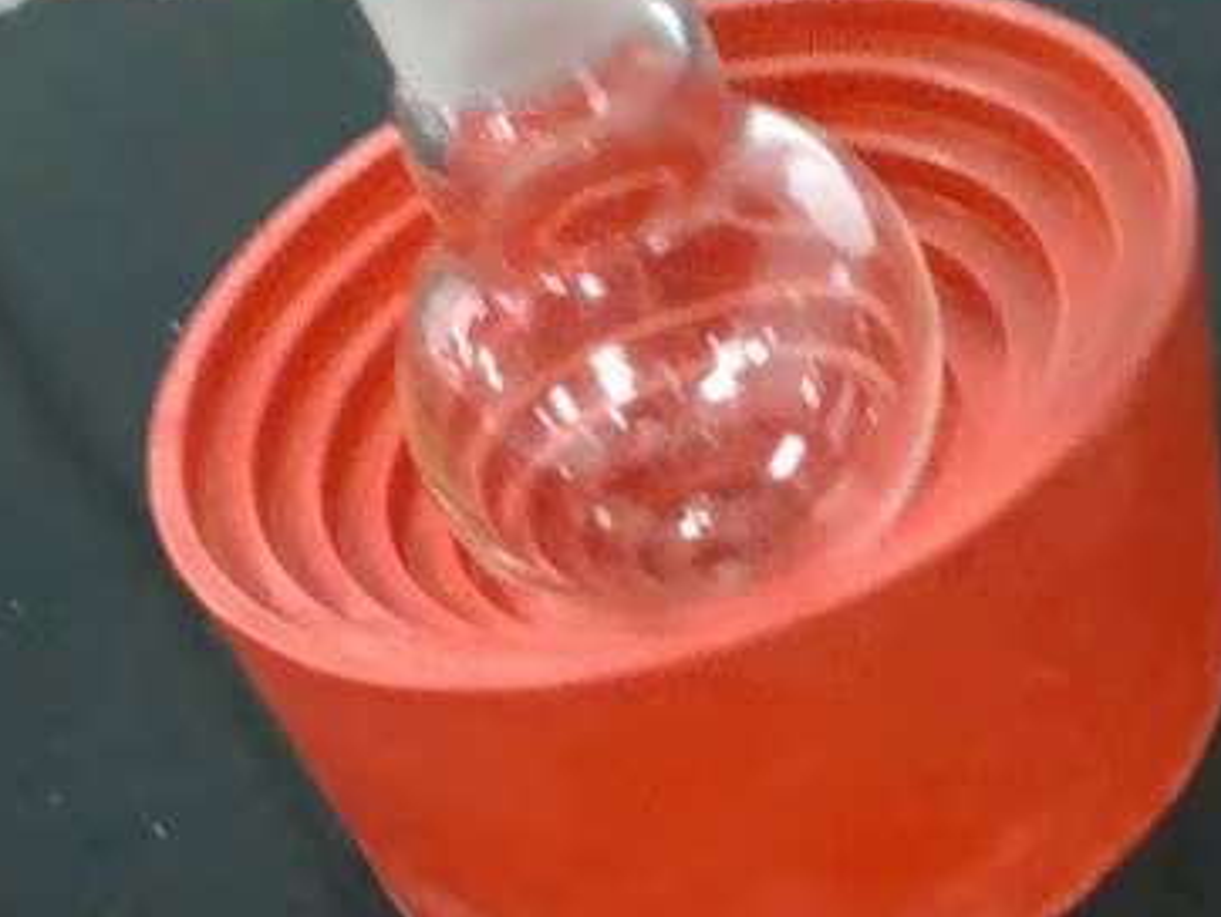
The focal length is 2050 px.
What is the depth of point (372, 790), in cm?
18.1
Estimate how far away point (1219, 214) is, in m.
0.24
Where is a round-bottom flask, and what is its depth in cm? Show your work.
Pixel: (669, 335)
Edges: (423, 476), (879, 188)
Size in the image = sqrt((879 - 423)^2 + (476 - 188)^2) = 539 px
True size: about 4.8 cm
Distance from the camera = focal length * true size / size in the image = 2050 * 4.8 / 539 = 18.3 cm
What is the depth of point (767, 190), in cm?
17.5
